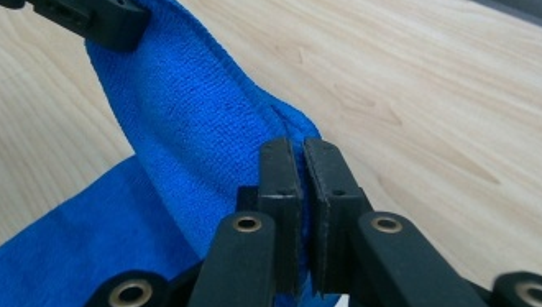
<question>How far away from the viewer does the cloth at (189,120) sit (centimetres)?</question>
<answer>11.6 cm</answer>
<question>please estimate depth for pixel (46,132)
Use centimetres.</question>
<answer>26.8 cm</answer>
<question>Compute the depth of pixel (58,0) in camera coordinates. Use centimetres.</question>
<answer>12.6 cm</answer>
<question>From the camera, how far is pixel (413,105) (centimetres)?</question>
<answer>27.1 cm</answer>
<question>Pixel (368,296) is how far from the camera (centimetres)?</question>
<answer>6.7 cm</answer>
